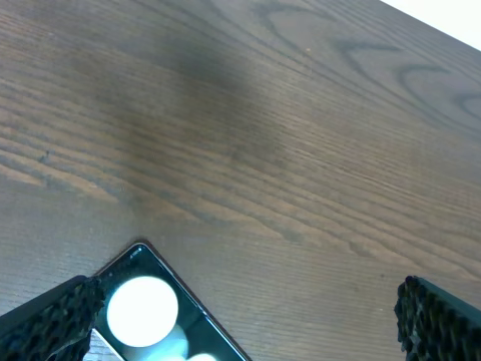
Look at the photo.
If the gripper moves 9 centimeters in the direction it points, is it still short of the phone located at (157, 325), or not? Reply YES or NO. YES
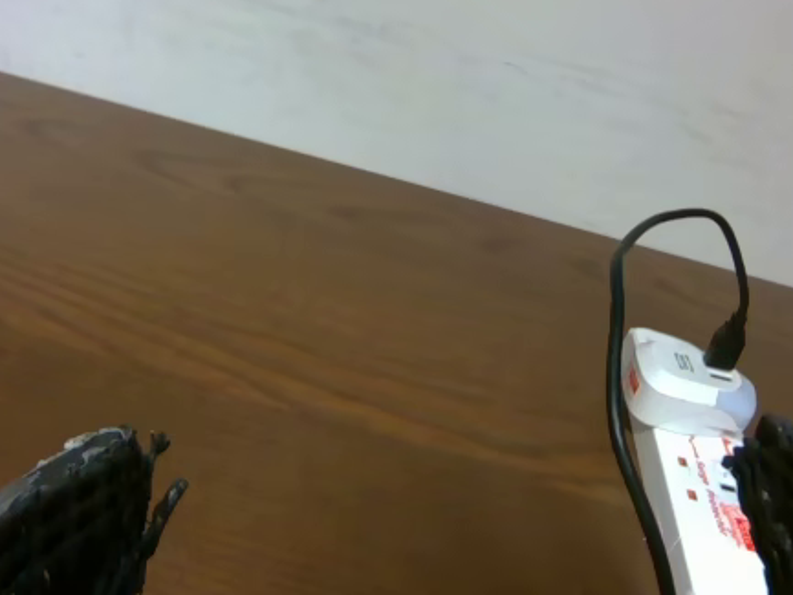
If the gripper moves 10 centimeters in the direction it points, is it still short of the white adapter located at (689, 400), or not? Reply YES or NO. YES
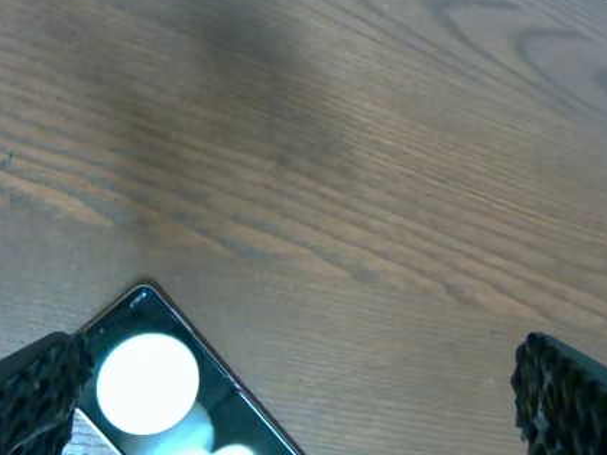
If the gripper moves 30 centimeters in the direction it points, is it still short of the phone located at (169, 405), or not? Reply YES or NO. NO
